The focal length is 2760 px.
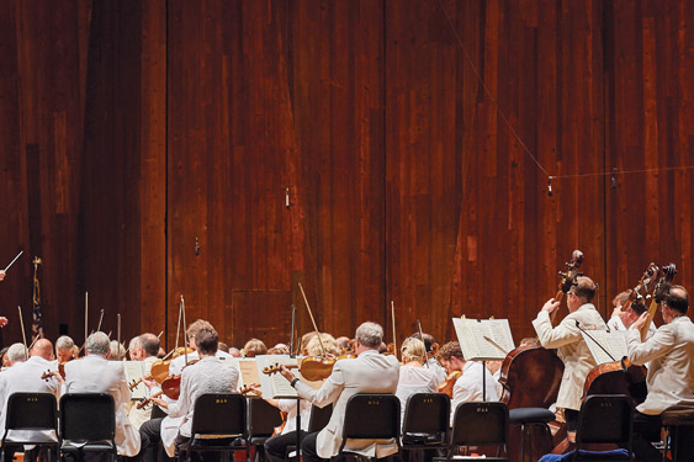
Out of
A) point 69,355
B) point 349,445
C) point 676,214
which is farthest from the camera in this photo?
point 676,214

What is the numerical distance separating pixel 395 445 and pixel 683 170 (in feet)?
32.0

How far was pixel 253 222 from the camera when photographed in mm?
26884

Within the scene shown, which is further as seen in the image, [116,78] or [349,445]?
[116,78]

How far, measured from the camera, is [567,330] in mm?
15655

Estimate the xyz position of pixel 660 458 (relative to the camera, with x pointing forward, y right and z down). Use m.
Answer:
(14.40, 1.64, 1.19)

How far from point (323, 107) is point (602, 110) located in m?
3.12

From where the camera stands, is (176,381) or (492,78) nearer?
(176,381)

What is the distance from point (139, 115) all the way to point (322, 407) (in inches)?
471

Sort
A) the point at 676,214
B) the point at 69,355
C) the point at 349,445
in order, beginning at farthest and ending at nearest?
the point at 676,214
the point at 69,355
the point at 349,445

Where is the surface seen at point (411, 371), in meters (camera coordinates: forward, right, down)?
(17.16, 0.40, 0.87)

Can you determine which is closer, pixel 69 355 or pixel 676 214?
pixel 69 355

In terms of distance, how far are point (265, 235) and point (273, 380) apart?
10510 millimetres

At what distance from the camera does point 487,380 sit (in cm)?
1765

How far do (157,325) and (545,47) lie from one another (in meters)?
4.76

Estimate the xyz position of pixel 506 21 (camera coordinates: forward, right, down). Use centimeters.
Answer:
(2558, 147, -194)

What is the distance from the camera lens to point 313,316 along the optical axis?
1051 inches

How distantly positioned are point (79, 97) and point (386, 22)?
3.30 metres

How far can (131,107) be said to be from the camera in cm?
2738

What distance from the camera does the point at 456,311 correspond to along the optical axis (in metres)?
25.5

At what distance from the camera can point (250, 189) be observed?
26.9m

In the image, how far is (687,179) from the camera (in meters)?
24.2

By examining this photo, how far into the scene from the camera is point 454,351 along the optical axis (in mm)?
19081
